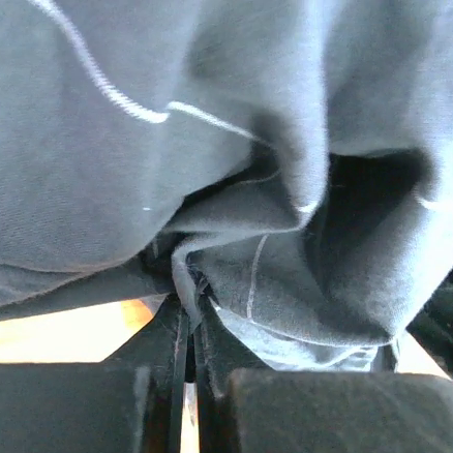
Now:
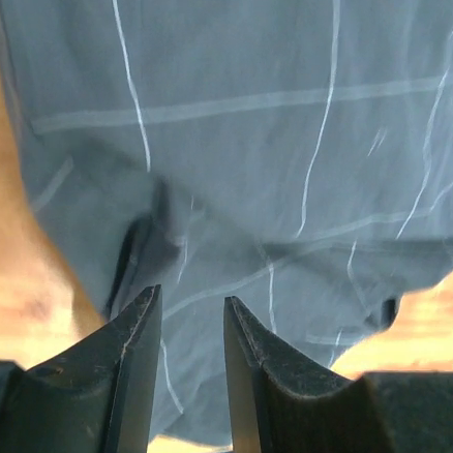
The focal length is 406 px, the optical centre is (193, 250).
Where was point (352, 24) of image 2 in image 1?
out of view
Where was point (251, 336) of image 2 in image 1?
on the gripper
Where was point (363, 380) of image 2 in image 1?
on the gripper
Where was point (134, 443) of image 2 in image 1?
on the gripper
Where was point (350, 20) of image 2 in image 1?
out of view
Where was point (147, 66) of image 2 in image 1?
out of view
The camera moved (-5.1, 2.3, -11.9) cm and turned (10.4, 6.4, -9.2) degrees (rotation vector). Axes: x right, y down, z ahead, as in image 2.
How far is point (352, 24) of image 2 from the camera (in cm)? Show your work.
Match in image 1: out of view, so can't triangulate
Depth by eye ≈ 25.9 cm
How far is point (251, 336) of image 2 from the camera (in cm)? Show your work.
Match in image 1: it moves with the camera, so can't triangulate
Depth by eye ≈ 9.9 cm
